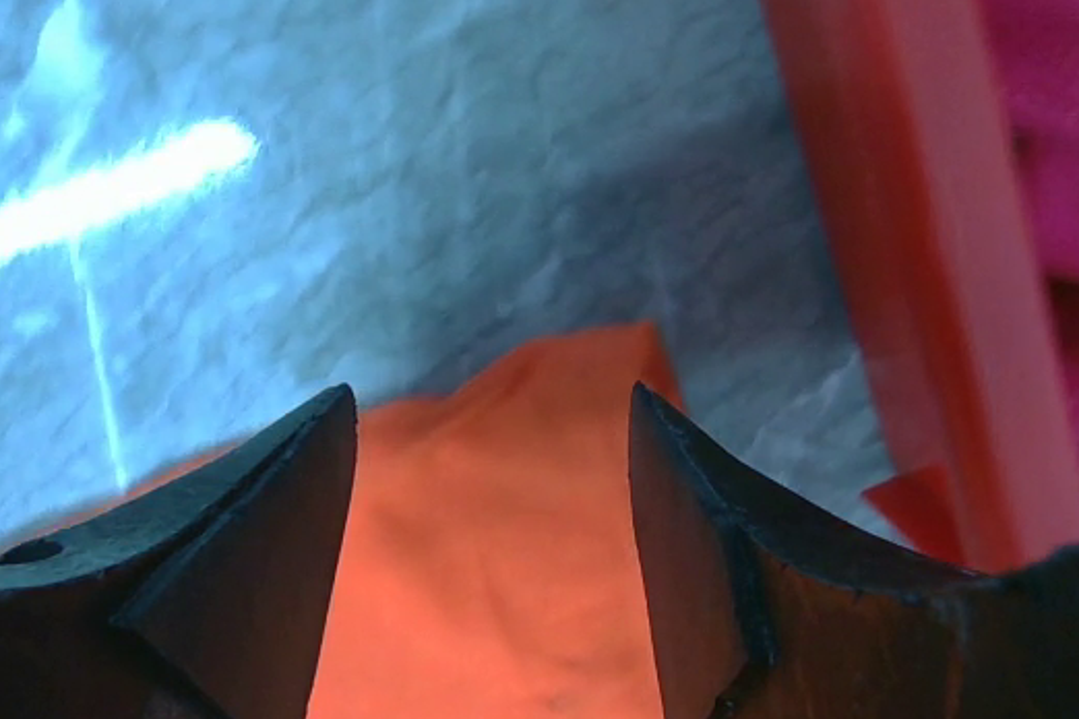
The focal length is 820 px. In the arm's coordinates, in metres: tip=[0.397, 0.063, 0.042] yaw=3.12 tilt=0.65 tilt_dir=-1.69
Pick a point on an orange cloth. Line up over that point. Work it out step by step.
Orange cloth: at (488, 680)
Going straight down, the gripper lands at: (483, 363)
Gap right in the picture ≈ 0.000 m
Gap up in the picture ≈ -0.082 m
Picture right, in the arm's axes = (cos(yaw), sin(yaw)) = (cos(3.12), sin(3.12)) = (-1.000, 0.022)
Picture up, in the arm's axes = (-sin(yaw), cos(yaw)) = (-0.022, -1.000)
Move = gap right * picture right + gap up * picture up = 0.000 * (-1.000, 0.022) + (-0.082) * (-0.022, -1.000) = (0.002, 0.082) m
Goal = tip + move = (0.397, 0.063) + (0.002, 0.082) = (0.399, 0.145) m
Distance to move = sqrt(0.002^2 + 0.082^2) = 0.082 m
Lined up to begin with (within 0.02 m)? 0.082 >= 0.02, so no
